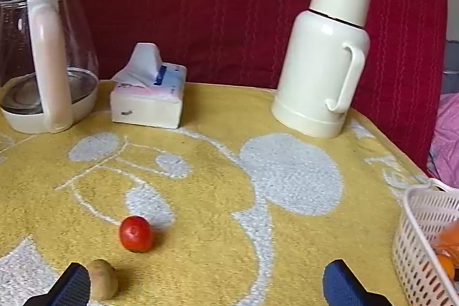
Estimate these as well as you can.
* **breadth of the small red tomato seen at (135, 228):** 3 cm
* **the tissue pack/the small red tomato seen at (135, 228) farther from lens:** the tissue pack
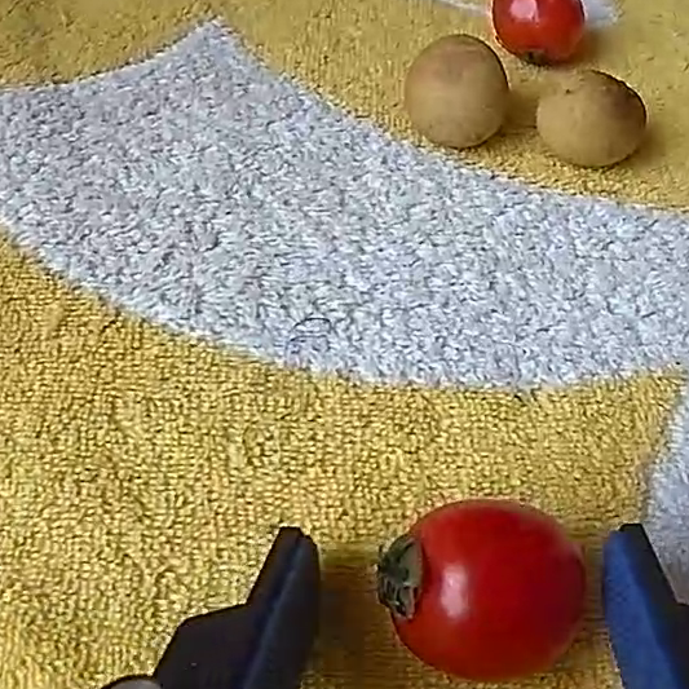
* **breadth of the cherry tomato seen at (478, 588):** 3 cm
